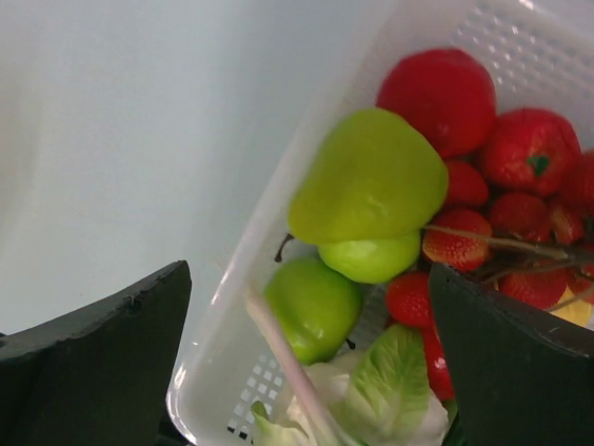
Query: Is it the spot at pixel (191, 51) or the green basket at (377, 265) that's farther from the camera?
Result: green basket not visible
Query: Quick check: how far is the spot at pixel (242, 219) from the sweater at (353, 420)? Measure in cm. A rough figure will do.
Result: no sweater in view
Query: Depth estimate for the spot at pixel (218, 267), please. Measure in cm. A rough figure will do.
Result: 38
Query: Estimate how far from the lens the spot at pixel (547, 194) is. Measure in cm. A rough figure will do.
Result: 25
